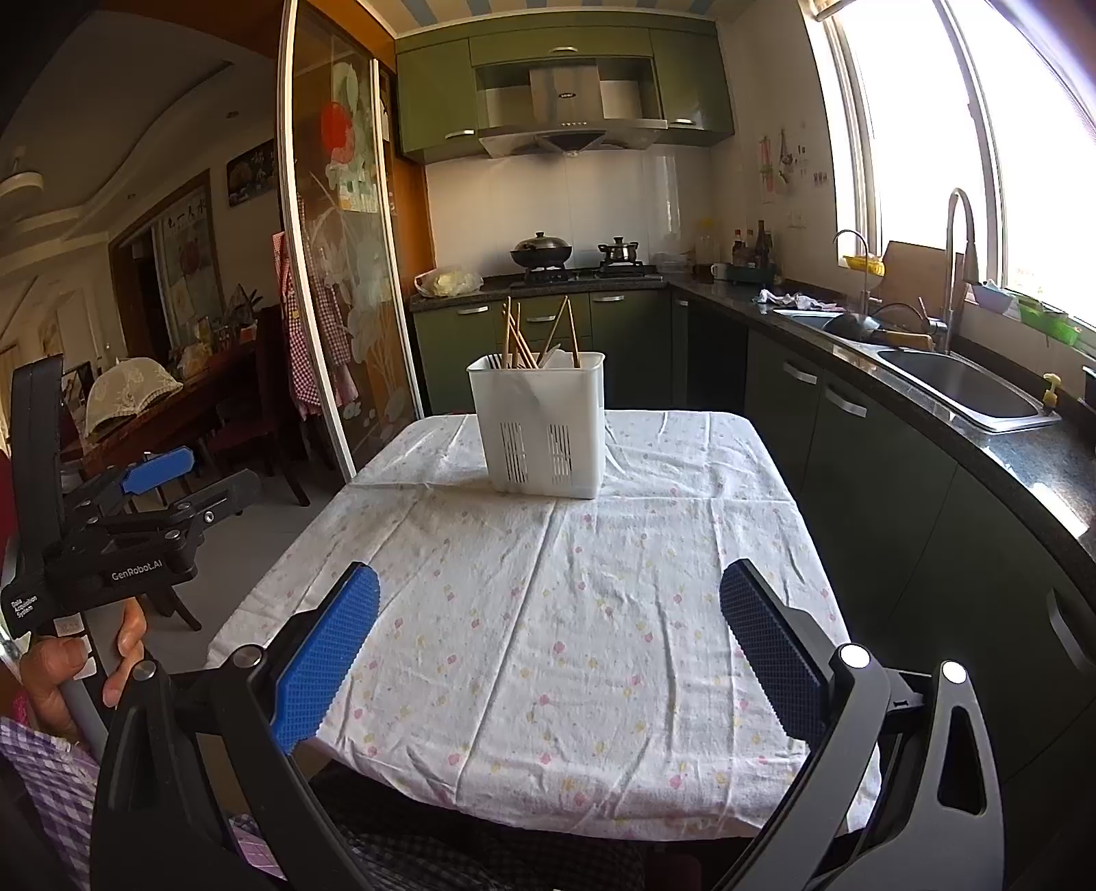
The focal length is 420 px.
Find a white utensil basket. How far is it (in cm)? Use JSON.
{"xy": [542, 419], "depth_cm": 45.2}
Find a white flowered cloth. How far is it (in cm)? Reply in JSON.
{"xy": [549, 669], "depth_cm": 29.2}
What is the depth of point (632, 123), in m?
1.549
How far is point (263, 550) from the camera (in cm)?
156.7
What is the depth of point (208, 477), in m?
2.247
